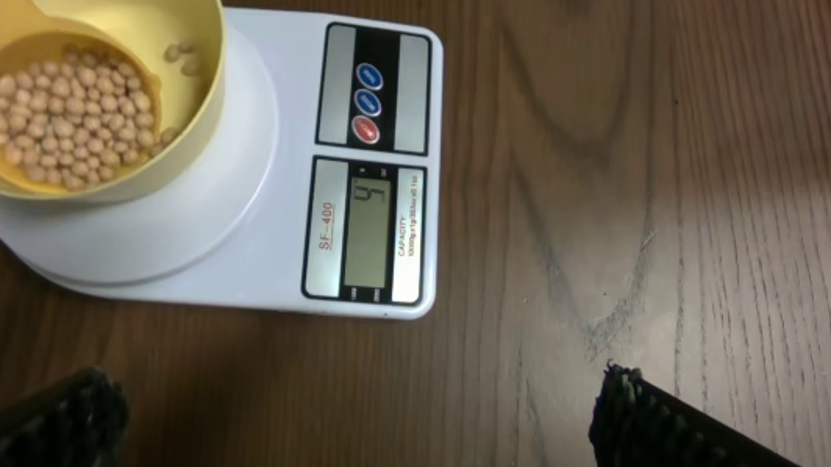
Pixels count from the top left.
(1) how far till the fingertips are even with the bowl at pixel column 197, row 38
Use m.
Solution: roughly 0.160 m
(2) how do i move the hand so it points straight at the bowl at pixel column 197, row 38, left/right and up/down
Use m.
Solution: left: 0.071 m; up: 0.048 m
